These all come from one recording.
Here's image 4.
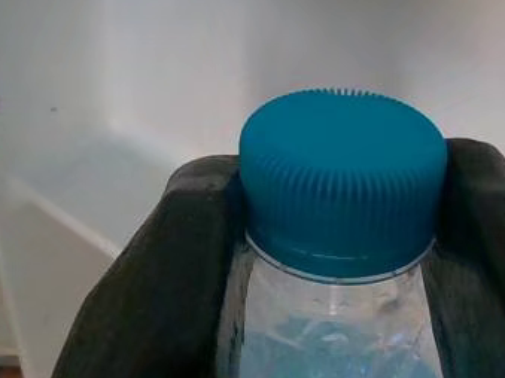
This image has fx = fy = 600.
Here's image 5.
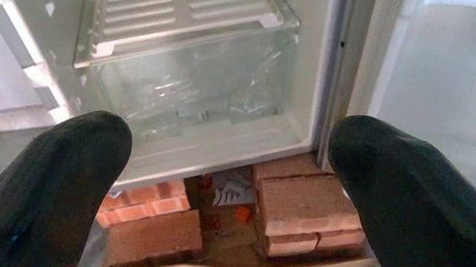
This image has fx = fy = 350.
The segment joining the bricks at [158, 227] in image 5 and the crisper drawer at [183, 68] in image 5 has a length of 37.2 centimeters.
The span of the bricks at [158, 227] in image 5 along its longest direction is 20.8 centimeters.
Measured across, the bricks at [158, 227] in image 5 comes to 8.8 centimeters.
